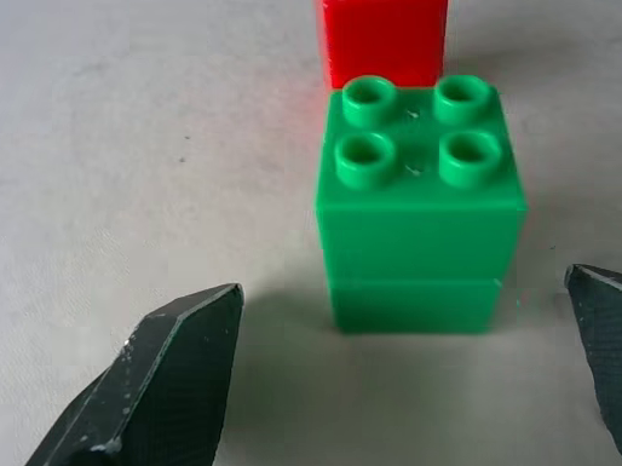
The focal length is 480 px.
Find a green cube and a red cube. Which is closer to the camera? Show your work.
Green cube: at (418, 219), depth ≈ 7.3 cm
Red cube: at (384, 28), depth ≈ 11.7 cm
Compare the depths: 7.3 < 11.7
Answer: green cube
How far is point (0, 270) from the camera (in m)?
0.11
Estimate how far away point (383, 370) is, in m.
0.09
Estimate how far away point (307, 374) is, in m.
0.09
